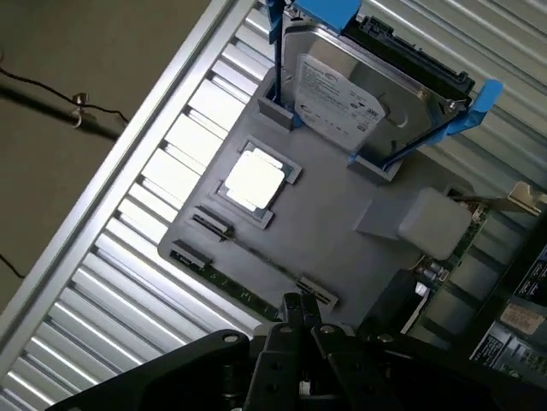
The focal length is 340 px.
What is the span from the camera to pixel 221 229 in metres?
0.282

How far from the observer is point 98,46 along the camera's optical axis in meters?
1.146

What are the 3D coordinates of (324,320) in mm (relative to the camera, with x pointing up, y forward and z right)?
(-99, 298, 46)

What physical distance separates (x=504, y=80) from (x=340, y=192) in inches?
7.30

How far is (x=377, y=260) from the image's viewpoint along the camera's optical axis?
299 mm

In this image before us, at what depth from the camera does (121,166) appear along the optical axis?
1.051 ft

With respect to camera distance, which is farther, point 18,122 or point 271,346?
point 18,122

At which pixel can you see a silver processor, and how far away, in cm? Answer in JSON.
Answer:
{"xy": [254, 180], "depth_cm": 29.2}

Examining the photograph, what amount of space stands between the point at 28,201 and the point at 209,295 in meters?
1.155

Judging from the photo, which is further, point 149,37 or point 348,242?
point 149,37

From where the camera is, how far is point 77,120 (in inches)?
19.61

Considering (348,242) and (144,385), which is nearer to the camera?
(144,385)

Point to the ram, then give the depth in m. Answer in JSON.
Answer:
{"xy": [218, 276], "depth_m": 0.295}

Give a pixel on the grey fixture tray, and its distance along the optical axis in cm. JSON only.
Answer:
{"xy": [333, 206], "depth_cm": 30.2}

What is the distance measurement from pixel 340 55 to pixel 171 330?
273 millimetres

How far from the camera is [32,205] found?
3.774 ft

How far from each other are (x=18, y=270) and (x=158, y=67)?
0.877m

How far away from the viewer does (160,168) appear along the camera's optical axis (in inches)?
12.46

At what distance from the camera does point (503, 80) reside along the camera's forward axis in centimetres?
30.7

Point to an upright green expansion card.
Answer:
(462,246)

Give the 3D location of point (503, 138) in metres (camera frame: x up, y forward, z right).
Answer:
(0.065, 0.306, 0.212)
